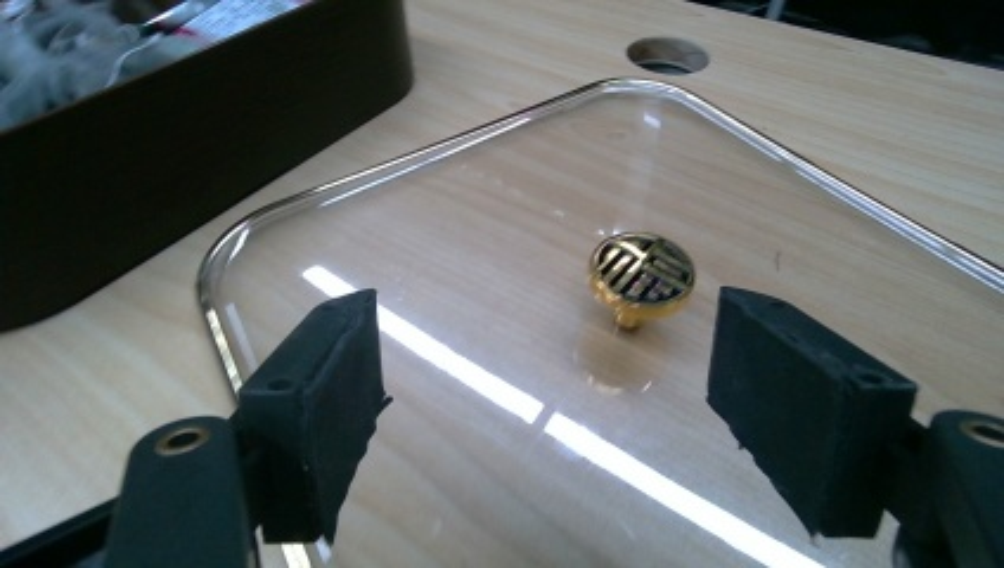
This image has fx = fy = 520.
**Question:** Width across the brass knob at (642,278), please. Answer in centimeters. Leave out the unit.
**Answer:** 3.3

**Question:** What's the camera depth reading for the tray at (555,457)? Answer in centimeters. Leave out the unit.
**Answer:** 15.1

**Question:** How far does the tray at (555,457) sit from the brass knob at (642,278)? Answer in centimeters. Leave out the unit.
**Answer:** 6.0

